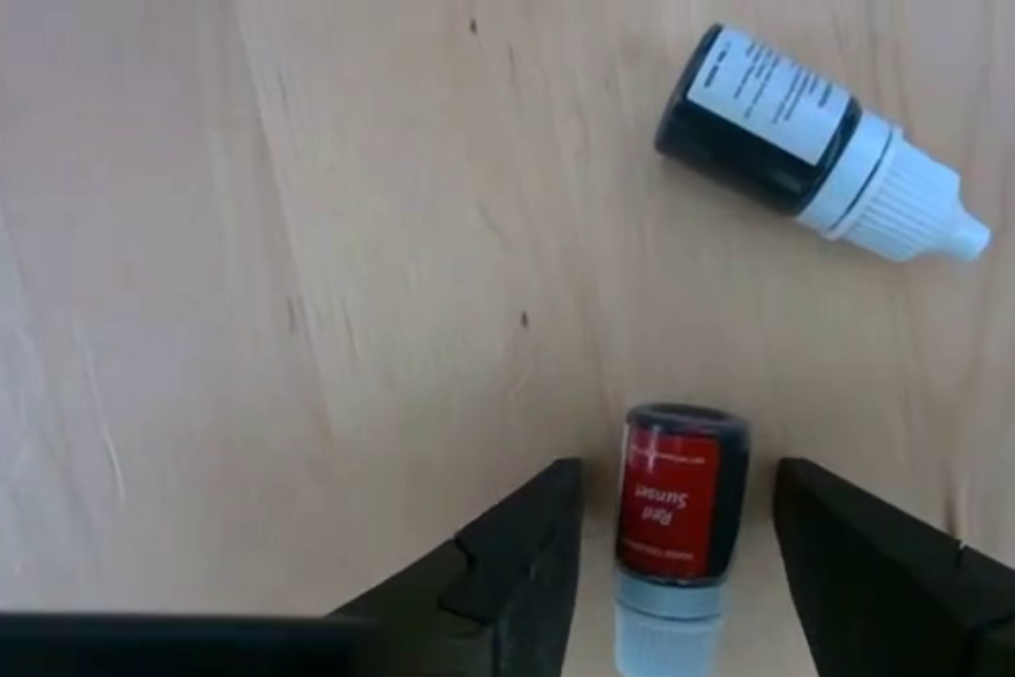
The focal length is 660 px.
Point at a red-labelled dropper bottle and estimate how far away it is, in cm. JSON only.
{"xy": [684, 440], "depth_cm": 8.7}
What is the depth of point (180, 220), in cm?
9.8
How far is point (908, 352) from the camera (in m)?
0.096
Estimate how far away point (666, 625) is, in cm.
9.1
